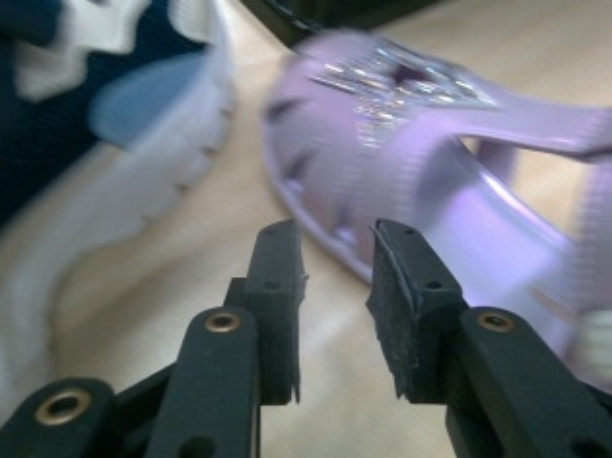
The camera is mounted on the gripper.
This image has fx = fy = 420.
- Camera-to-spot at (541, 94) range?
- 19.3 cm
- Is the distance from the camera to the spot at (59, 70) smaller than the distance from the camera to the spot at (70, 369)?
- yes
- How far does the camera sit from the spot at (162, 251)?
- 13.5 cm
